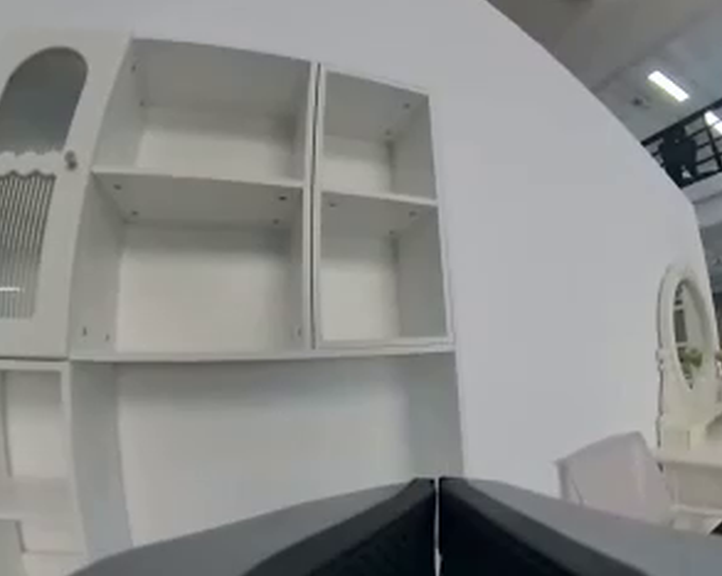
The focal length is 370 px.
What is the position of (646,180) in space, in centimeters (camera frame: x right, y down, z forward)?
(148.6, -59.6, 157.0)

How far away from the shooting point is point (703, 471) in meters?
0.916

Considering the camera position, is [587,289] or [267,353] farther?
[587,289]

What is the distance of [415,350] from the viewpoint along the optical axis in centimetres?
71.2

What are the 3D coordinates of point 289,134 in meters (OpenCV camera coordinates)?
(-0.201, -0.413, 0.985)

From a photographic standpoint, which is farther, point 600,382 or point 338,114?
point 600,382

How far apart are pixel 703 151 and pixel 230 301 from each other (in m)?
5.086

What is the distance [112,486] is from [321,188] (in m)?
0.726

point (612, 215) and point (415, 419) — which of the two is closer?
point (415, 419)

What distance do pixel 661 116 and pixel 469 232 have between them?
553.4 cm

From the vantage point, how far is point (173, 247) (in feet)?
2.781

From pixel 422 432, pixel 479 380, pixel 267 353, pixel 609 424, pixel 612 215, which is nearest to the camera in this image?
pixel 267 353

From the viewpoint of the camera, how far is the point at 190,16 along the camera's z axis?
3.163 feet

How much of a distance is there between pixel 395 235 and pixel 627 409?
1.152m

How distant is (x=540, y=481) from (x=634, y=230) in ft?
4.022

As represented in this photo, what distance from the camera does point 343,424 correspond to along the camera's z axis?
883mm

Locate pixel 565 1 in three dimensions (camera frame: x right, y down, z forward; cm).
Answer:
(262.8, -408.3, 392.8)

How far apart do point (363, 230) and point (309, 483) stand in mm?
631

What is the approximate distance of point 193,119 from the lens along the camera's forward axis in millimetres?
914

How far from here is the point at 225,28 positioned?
0.989m

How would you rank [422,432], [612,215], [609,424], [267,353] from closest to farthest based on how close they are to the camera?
[267,353]
[422,432]
[609,424]
[612,215]

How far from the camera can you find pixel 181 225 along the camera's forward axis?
2.810 ft

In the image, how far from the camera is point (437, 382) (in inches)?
31.55
